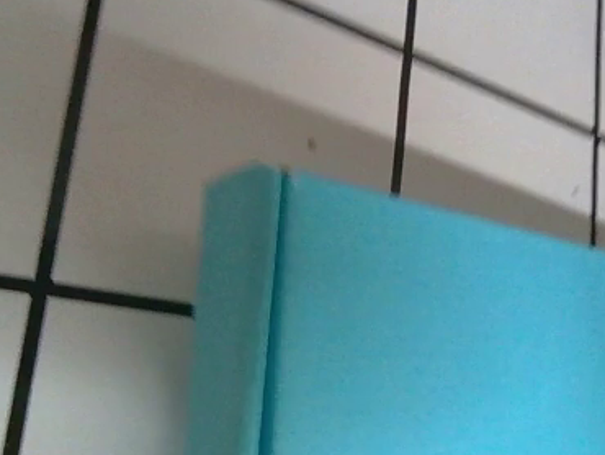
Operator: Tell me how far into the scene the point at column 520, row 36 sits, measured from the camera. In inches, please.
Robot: 10.1
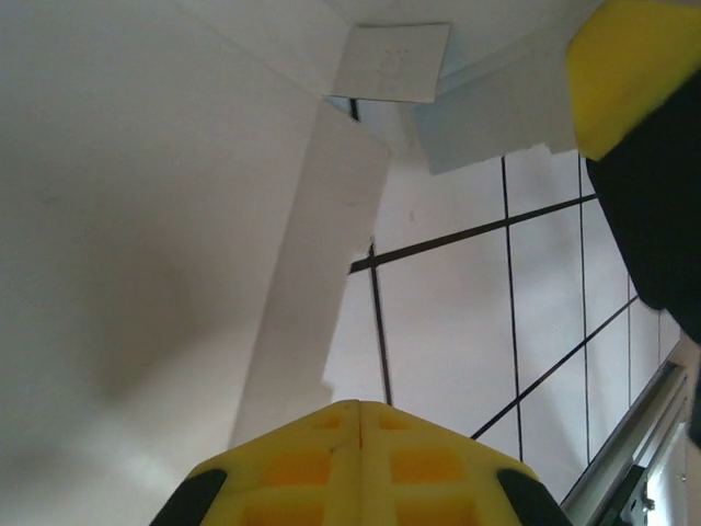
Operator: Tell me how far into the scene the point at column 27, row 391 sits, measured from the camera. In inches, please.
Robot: 3.6
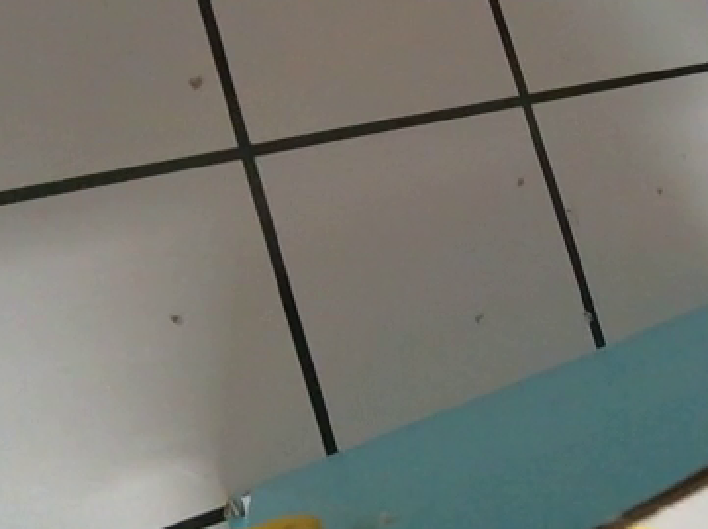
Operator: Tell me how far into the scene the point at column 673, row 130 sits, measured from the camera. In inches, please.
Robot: 11.2
